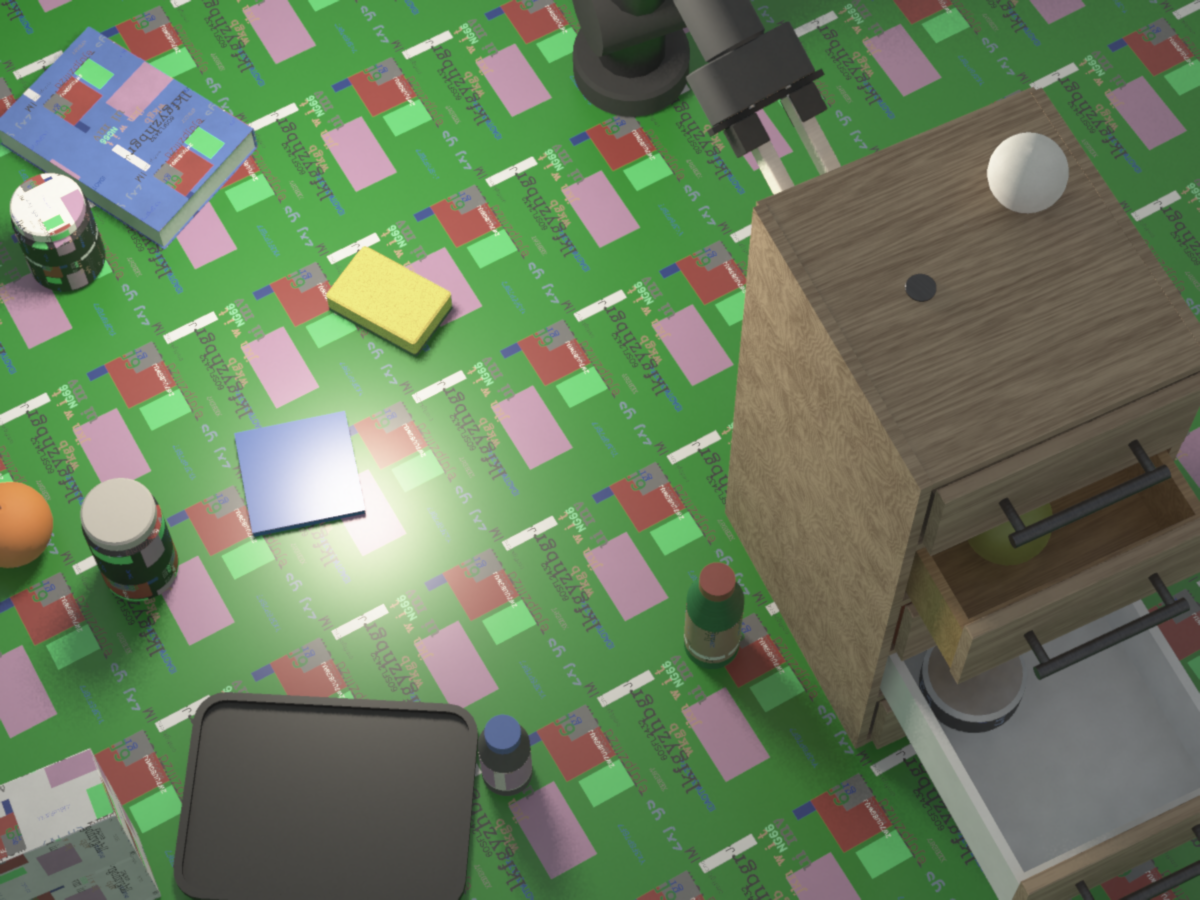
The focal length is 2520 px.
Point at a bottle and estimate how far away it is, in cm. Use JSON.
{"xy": [714, 617], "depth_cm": 211.3}
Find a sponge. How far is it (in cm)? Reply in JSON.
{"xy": [389, 301], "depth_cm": 234.1}
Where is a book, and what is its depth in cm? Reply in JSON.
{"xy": [127, 136], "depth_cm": 241.9}
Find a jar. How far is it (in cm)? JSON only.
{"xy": [57, 232], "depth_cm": 229.0}
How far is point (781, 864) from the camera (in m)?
2.130
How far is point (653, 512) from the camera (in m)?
2.276
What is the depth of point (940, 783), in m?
2.025
